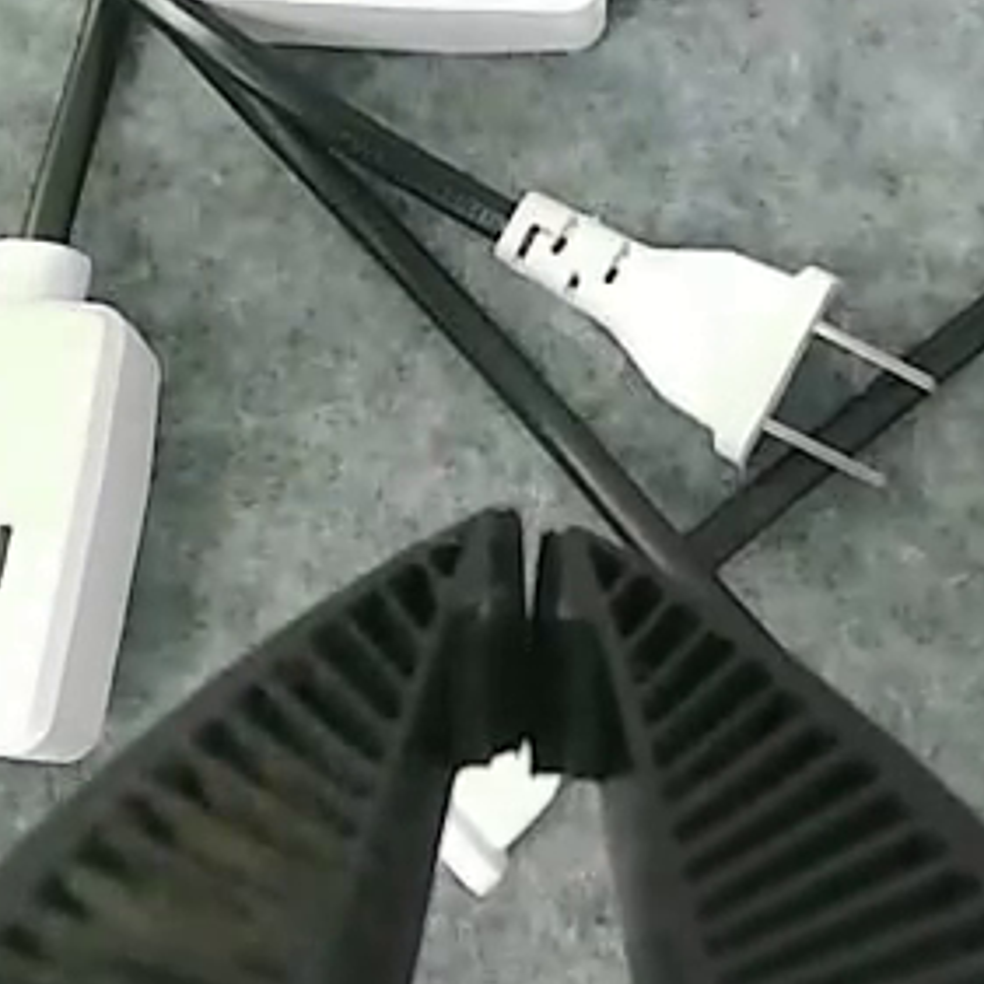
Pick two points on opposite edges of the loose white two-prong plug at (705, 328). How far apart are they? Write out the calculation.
Actual size ~ 1.9 cm
Endpoints: (652, 389), (763, 264)
Size in pixels = sqrt((763 - 652)**2 + (389 - 264)**2) = 167 px
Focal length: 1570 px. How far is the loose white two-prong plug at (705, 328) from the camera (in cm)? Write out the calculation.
Distance from the camera = focal length * actual size / size in pixels = 1570 * 1.9 / 167 = 17.9 cm
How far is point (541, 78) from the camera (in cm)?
19.7
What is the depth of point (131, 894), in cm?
8.8
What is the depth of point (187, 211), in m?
0.194
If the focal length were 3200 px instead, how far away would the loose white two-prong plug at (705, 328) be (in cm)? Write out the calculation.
Distance from the camera = focal length * actual size / size in pixels = 3200 * 1.9 / 167 = 36.4 cm
